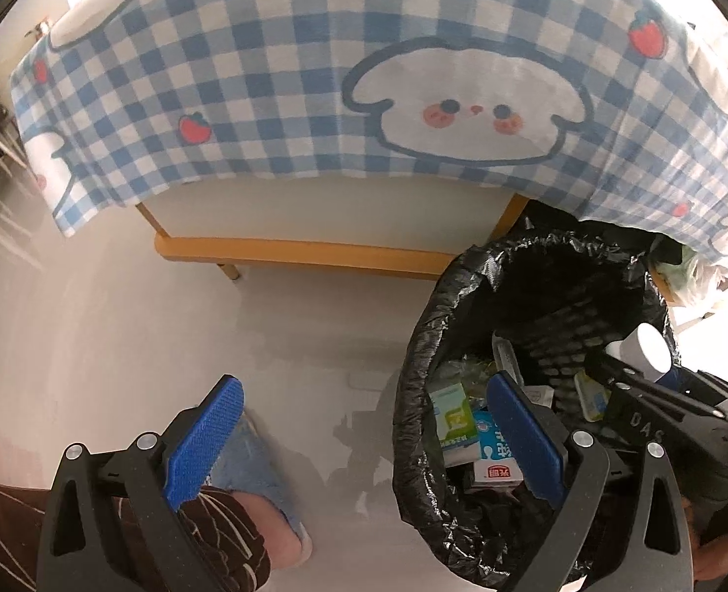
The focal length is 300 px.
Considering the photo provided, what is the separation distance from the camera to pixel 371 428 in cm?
40.4

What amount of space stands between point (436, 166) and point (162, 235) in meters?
0.334

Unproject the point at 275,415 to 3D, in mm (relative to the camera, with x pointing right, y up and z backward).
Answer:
(-129, -174, -408)

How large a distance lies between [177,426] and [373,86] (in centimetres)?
15.5

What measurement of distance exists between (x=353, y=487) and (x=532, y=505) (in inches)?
9.64

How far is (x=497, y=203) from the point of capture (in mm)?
227

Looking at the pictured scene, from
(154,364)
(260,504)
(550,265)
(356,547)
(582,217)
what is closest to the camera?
(582,217)

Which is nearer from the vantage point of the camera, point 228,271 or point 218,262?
point 218,262

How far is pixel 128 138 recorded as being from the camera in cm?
13.4

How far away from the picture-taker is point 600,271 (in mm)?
207

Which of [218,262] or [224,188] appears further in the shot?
[218,262]

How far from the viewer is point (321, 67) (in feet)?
0.356

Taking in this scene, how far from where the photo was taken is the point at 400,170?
0.563ft

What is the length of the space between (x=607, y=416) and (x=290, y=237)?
15.87 inches

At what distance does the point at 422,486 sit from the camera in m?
0.141

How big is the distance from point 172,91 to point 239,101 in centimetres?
4.3

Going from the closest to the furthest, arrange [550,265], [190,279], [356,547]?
[550,265], [356,547], [190,279]

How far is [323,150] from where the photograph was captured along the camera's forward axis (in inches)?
6.27

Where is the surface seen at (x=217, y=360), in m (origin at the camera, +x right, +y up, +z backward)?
(-0.233, -0.103, -0.436)

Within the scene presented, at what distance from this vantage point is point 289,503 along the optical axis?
1.069 feet

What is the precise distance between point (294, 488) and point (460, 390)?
27.8 centimetres

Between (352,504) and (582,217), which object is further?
(352,504)

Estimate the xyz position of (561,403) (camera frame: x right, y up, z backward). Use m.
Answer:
(0.261, -0.143, -0.322)
